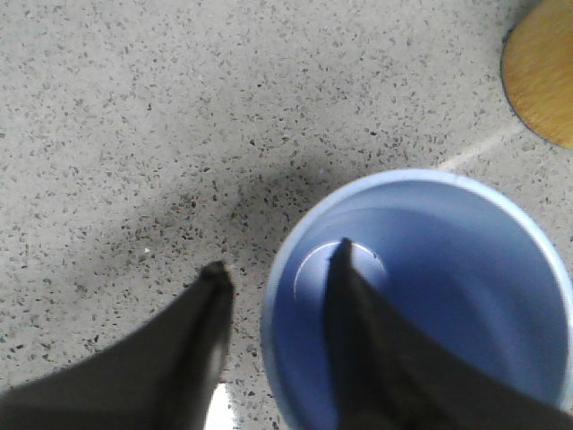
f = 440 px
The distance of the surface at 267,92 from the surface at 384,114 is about 6.1cm.
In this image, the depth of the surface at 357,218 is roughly 16.6cm.
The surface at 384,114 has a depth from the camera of 22.4cm.
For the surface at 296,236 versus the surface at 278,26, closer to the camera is the surface at 296,236.
